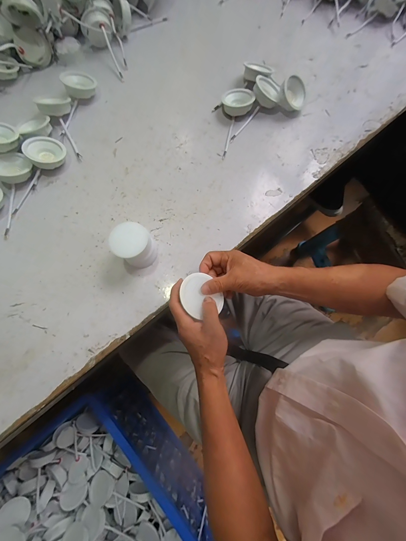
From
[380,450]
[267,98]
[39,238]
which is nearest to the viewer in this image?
[380,450]

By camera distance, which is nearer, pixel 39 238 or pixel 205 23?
pixel 39 238

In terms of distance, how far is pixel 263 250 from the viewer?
4.038 feet

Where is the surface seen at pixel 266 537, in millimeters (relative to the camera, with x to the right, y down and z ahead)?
(71, 299, 259)

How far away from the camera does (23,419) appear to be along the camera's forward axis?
0.353 metres

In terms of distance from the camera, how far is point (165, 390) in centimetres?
47.3

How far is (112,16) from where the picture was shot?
1.763ft

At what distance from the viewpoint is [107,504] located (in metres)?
0.617

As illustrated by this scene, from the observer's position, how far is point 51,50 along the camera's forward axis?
21.08 inches

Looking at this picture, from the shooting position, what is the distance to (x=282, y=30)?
2.003ft

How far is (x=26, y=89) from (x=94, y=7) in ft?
0.773

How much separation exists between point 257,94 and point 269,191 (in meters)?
0.221

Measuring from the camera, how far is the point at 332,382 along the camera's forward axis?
0.283 metres

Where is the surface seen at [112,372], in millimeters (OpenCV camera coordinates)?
(-349, 396, 896)

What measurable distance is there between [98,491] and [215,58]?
3.837ft

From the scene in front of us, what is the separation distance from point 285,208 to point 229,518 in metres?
0.470

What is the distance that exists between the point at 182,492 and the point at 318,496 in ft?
2.437

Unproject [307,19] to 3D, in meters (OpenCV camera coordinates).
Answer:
(0.284, -0.680, 0.626)

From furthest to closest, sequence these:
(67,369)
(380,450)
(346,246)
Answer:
(346,246) > (67,369) > (380,450)

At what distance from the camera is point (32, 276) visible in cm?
41.2

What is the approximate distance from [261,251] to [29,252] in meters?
1.025

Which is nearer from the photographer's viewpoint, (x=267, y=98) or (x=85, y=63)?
(x=267, y=98)

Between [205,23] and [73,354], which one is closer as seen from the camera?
[73,354]
